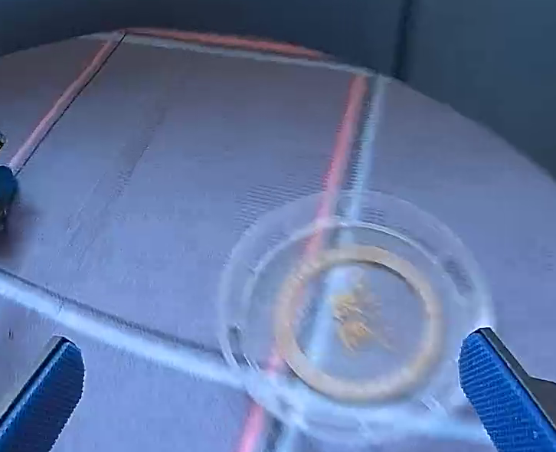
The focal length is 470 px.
Question: checking depth order, the spot at (76, 40) or the spot at (270, 391) nearer the camera?
Answer: the spot at (270, 391)

Question: Checking: how far is the spot at (270, 391) from the spot at (76, 40)?
Answer: about 245 mm

Question: For the log: distance between the spot at (267, 336) and the spot at (129, 80)?
Answer: about 160 mm

Question: What distance separates the spot at (345, 193) from the camera?
Answer: about 186 mm

Question: Is the spot at (129, 80) nearer the camera than the spot at (363, 210), or is it the reverse?
Answer: the spot at (363, 210)

Question: Tell me the depth offset from the spot at (267, 336) to the spot at (549, 87).
Answer: about 272 mm

